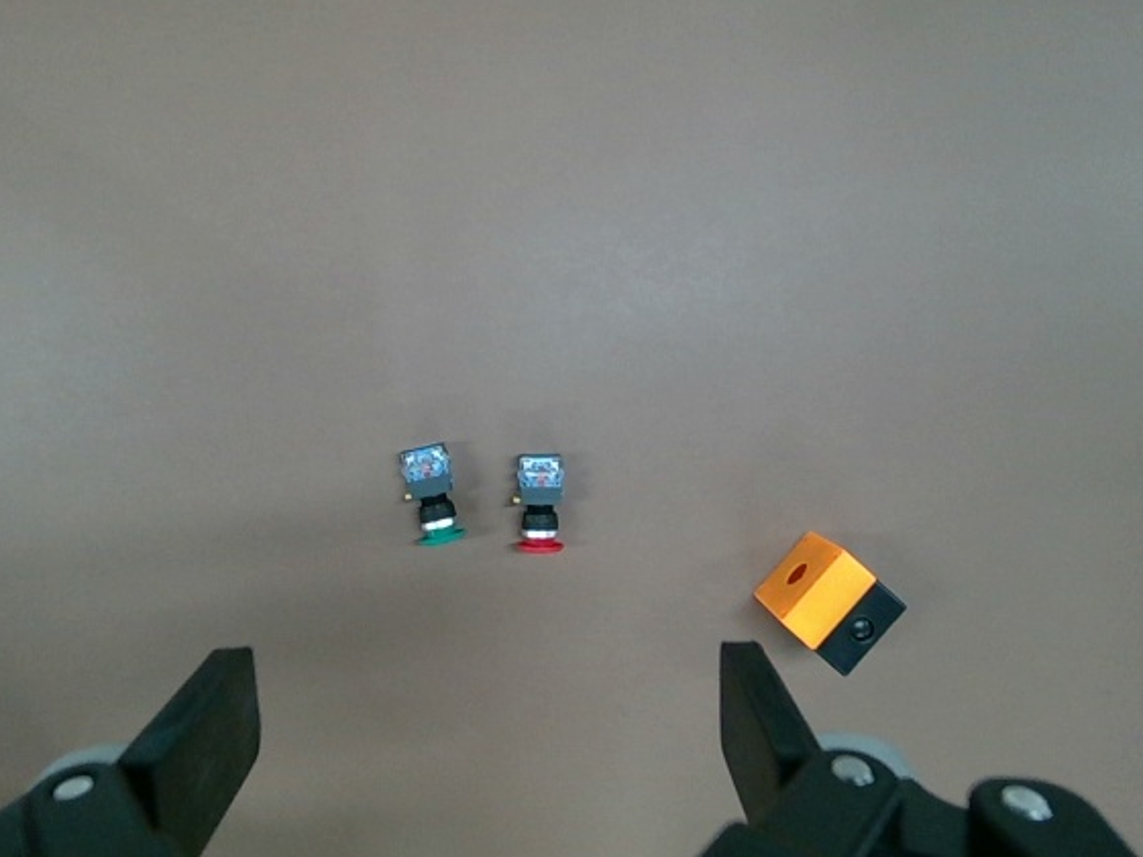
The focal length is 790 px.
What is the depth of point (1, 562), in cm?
64.4
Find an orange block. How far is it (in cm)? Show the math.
Pixel: (818, 583)
Endpoints: (782, 624), (846, 552)
Span in the image = √((846 - 782)² + (624 - 552)²) = 96 px
True span ≈ 7.1 cm
Distance from the camera = focal length · true span / span in the image = 790 · 7.1 / 96 = 58.4 cm
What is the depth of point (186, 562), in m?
0.65
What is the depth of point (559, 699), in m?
0.65
